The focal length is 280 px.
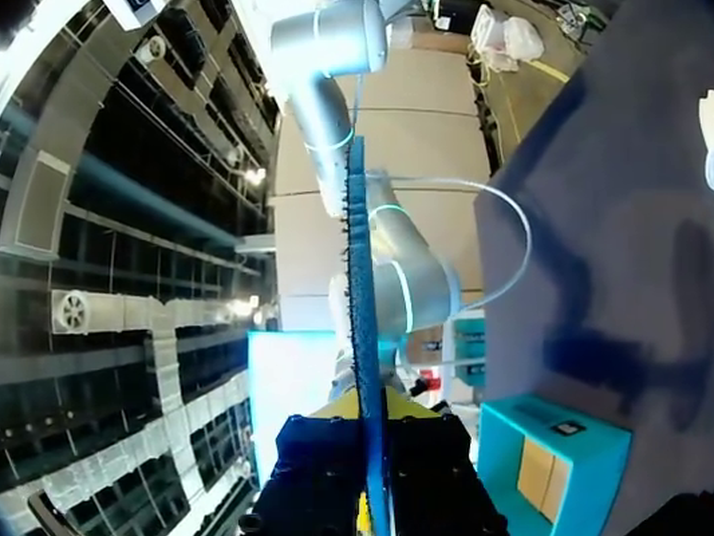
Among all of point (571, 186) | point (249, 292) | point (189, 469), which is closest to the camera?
point (571, 186)

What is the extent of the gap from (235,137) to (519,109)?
6257 millimetres

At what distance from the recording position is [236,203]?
6.304 metres

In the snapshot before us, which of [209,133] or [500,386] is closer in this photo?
[500,386]

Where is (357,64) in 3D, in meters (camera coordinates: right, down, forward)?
(-0.005, -0.287, 0.326)

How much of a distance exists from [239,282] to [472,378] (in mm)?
6049

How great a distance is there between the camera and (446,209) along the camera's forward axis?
2.150 meters

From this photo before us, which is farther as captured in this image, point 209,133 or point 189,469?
point 209,133

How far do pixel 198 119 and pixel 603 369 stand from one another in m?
6.219

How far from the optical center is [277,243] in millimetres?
2191

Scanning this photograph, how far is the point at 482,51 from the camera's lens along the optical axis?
1.613 meters

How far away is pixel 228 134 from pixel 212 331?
4.504m

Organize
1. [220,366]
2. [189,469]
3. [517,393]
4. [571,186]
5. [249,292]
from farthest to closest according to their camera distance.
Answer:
[249,292]
[220,366]
[189,469]
[517,393]
[571,186]

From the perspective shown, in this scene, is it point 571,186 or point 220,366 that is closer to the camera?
point 571,186

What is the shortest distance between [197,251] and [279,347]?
4816mm

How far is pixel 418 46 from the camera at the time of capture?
87.29 inches

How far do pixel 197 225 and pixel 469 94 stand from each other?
16.092 ft

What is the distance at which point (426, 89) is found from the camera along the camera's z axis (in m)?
2.241

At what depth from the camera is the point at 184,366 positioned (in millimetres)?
4498

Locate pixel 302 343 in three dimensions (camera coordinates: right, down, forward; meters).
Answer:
(-0.291, 0.394, 1.431)

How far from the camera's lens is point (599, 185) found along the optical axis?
1.125ft

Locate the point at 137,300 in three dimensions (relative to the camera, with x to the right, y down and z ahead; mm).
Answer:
(-3511, 469, 3494)

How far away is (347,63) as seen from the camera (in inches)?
12.75
